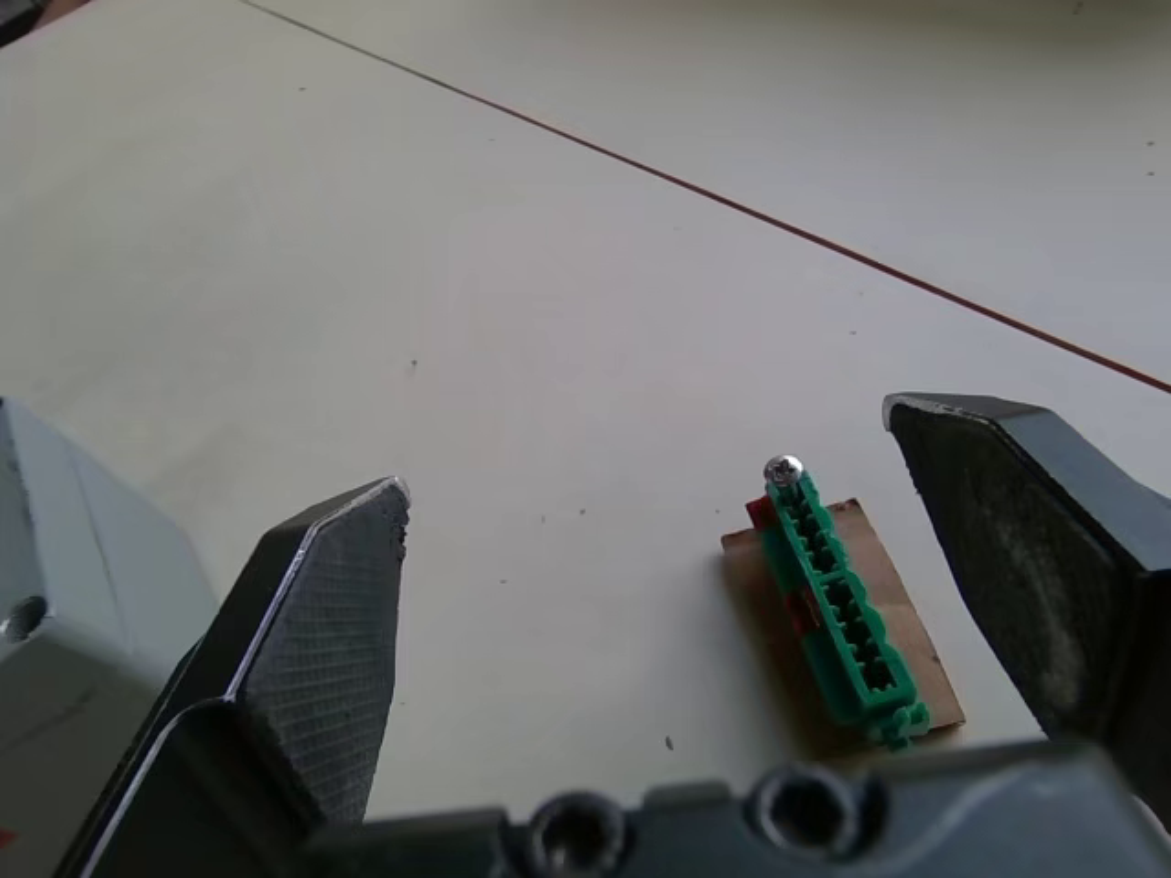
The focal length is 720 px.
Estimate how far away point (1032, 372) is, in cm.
14.9
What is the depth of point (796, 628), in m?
0.116
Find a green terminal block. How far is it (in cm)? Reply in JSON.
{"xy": [864, 677], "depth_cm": 10.3}
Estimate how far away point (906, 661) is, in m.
0.112
